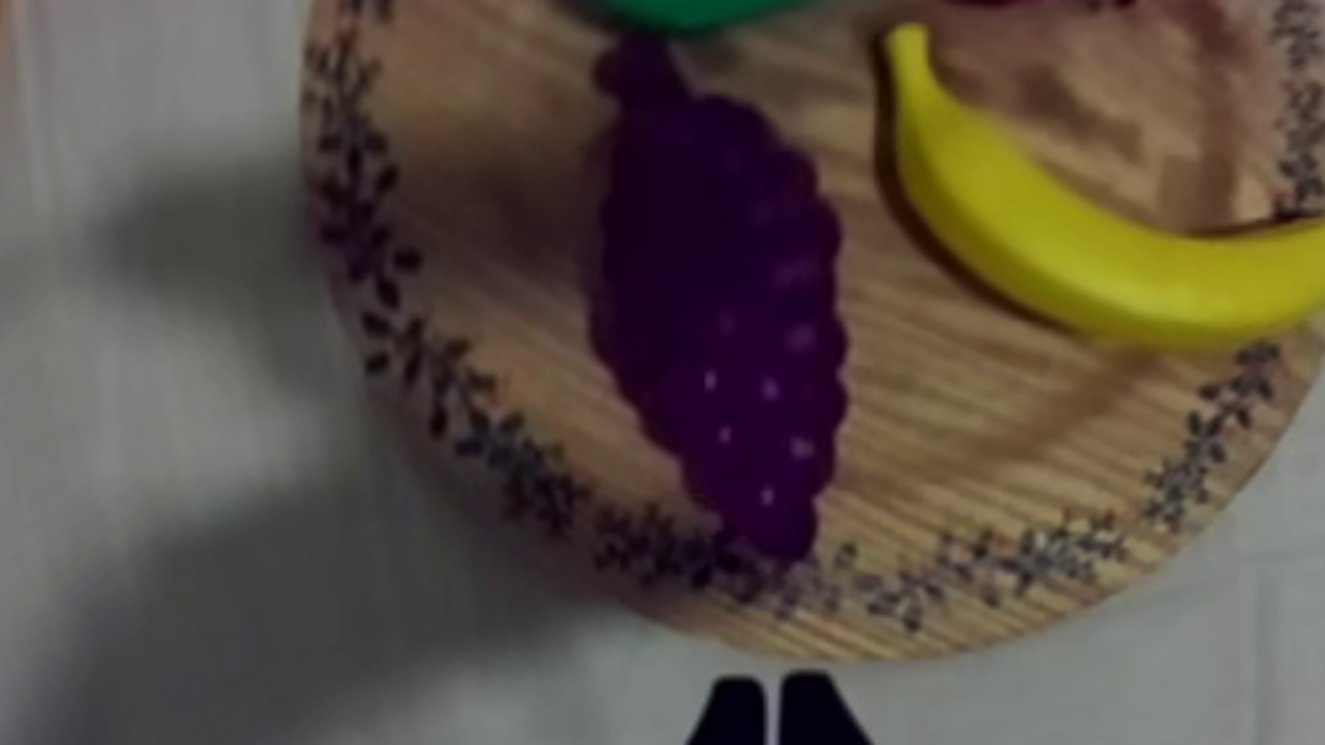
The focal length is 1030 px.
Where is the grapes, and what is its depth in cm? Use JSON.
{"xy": [719, 314], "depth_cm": 22.8}
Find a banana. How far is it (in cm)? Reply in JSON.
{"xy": [1106, 250], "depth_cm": 25.4}
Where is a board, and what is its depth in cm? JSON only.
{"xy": [1053, 433], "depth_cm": 29.6}
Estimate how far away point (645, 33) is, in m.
0.26
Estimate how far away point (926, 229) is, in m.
0.28
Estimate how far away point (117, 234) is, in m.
0.26
